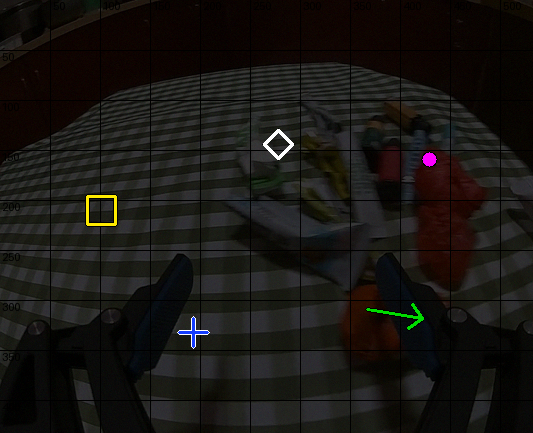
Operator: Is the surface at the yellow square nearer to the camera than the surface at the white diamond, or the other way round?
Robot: Going with the surface at the yellow square.
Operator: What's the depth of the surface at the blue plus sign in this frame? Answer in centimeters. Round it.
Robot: Roughly 16 cm.
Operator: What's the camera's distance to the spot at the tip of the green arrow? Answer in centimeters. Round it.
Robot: It's 7 cm away.
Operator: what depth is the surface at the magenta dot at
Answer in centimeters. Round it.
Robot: Its depth is about 18 cm.
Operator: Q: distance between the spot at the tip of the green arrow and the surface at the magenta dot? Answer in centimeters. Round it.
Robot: Close to 15 cm.
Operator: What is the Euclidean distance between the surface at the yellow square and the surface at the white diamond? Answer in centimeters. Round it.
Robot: Close to 19 cm.
